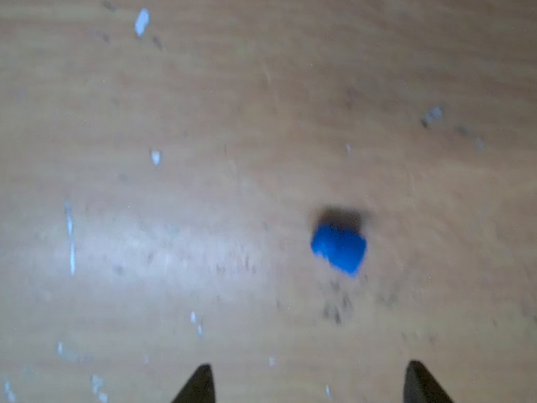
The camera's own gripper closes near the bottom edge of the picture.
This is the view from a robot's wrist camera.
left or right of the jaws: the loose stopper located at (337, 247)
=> right
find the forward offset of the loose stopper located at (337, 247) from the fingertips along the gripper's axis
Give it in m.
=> 0.052
